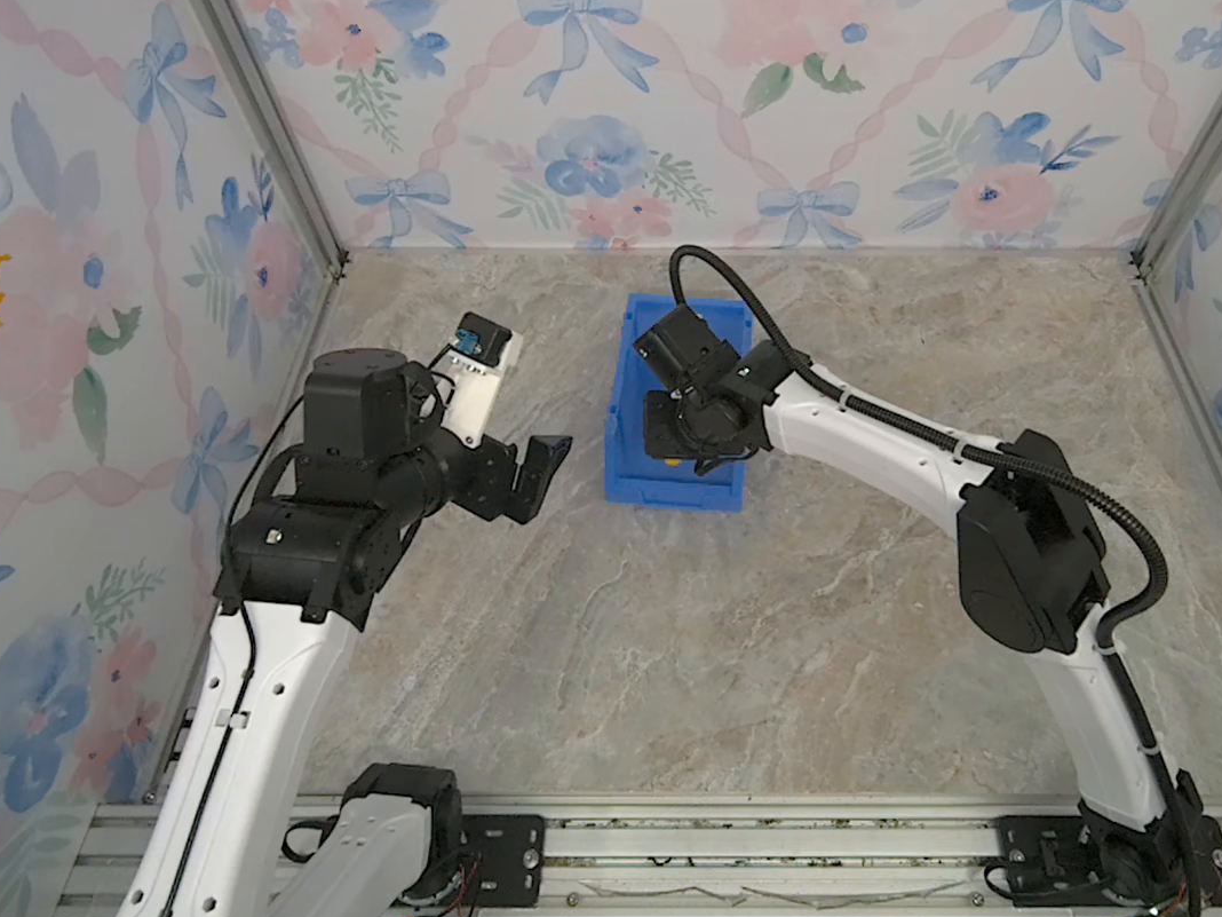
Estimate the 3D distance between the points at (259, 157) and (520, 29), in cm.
38.0
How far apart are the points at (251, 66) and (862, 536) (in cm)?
88.8
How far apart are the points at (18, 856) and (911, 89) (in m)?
1.160
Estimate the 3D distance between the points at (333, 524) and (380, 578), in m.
0.048
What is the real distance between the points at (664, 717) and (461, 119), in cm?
74.6
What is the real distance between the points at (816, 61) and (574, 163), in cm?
34.3
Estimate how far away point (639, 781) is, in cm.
80.1
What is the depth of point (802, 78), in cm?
104.8
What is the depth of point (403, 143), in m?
1.125
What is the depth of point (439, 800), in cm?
66.7
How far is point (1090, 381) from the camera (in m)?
1.089
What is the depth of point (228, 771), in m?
0.418
